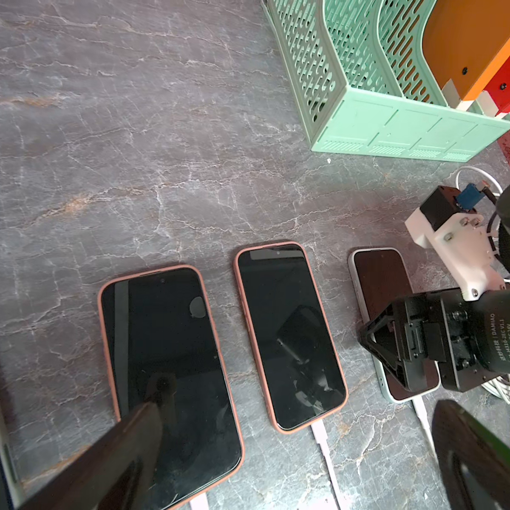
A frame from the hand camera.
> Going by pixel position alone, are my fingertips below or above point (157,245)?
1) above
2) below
2) below
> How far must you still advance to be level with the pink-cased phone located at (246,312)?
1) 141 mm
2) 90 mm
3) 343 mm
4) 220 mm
1) 141 mm
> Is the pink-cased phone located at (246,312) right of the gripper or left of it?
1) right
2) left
2) left
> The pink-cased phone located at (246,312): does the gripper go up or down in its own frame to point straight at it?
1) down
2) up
1) down
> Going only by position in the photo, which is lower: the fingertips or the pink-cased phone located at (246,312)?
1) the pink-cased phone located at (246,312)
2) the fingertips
2) the fingertips
